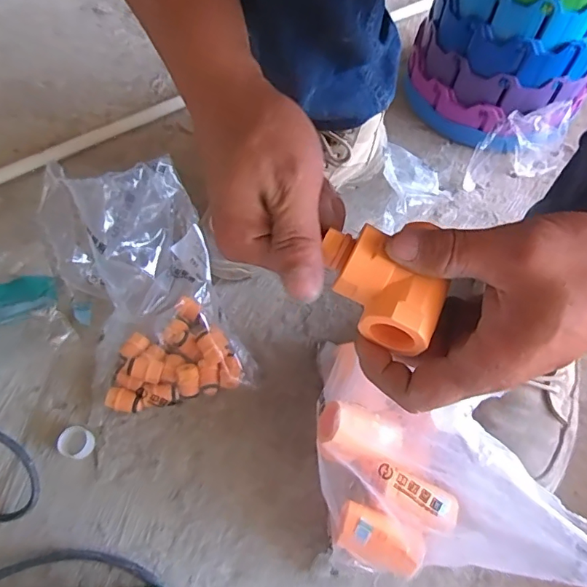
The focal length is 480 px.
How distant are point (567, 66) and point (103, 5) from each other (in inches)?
26.79

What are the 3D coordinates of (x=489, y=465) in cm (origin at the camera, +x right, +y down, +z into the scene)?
(11.6, 10.1, 28.1)

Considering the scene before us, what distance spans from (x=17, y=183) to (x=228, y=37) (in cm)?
45.3

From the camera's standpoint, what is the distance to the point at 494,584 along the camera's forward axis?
1.348 ft

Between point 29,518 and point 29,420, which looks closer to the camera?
point 29,518

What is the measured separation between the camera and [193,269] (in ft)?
1.593

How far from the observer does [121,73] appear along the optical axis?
68.5cm

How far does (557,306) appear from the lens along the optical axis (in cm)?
20.6

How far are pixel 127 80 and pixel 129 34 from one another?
0.097 m

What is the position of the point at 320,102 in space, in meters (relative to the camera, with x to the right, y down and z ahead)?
(0.023, -0.161, 0.399)

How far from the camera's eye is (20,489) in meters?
0.429

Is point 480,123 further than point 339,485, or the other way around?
point 480,123

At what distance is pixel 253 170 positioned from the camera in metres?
0.233

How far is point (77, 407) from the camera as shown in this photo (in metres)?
0.471

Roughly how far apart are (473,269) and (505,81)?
447 millimetres

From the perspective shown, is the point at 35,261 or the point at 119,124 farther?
the point at 119,124

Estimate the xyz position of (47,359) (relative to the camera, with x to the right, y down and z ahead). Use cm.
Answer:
(-25.2, 6.7, 48.6)

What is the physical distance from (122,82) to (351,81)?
421 millimetres

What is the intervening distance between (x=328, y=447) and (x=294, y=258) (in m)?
0.203

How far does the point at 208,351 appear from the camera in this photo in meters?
0.460

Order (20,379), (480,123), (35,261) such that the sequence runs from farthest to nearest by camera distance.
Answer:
(480,123)
(35,261)
(20,379)

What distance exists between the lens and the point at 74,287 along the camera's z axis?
1.658ft

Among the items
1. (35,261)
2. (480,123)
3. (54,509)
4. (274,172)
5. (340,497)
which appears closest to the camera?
(274,172)
